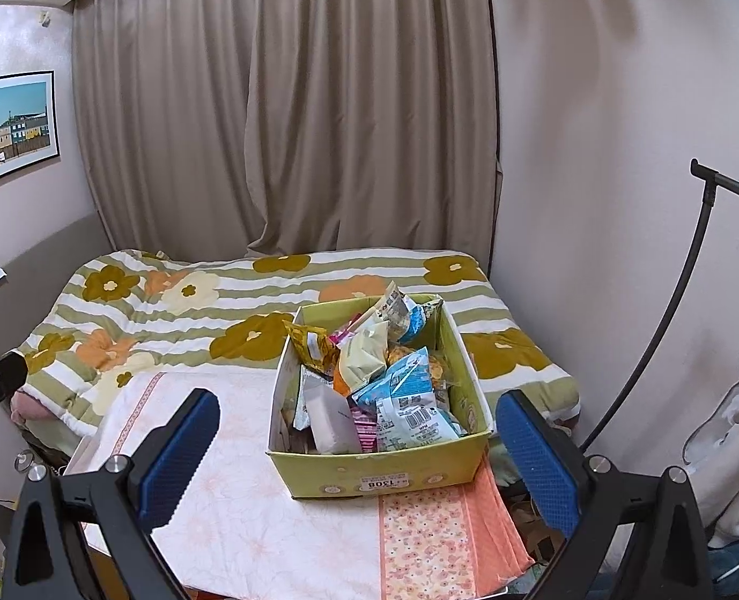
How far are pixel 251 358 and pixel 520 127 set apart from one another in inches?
52.05

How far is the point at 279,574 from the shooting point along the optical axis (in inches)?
11.17

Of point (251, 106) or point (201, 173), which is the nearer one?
point (251, 106)

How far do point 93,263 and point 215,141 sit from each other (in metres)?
0.889

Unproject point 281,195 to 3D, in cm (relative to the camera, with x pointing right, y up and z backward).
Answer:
(-42.3, 50.6, -150.5)

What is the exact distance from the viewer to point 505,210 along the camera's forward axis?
53.91 inches

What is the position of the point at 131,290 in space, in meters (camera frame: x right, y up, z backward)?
(-1.076, 0.044, -1.211)

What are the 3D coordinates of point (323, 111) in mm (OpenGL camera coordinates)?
(-200, 845, -1295)

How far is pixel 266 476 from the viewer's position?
0.415 m

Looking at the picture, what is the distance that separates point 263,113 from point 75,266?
122.4 cm

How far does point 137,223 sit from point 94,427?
51.65 inches

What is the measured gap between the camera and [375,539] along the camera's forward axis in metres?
0.333

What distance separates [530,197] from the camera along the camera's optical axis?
3.737 feet

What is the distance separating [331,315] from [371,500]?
1.065ft

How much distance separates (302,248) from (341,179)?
16.20 inches

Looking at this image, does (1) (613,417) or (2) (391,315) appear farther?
(1) (613,417)

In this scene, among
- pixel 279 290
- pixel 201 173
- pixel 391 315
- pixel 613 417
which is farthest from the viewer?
pixel 201 173

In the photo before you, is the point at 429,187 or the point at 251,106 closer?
the point at 251,106

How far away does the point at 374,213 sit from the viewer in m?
1.572

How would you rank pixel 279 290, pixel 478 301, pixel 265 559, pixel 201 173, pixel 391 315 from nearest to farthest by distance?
pixel 265 559 → pixel 391 315 → pixel 478 301 → pixel 279 290 → pixel 201 173

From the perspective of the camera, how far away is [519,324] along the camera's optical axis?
130.3 cm

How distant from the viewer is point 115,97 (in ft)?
3.571

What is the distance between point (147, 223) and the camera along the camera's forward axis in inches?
61.99
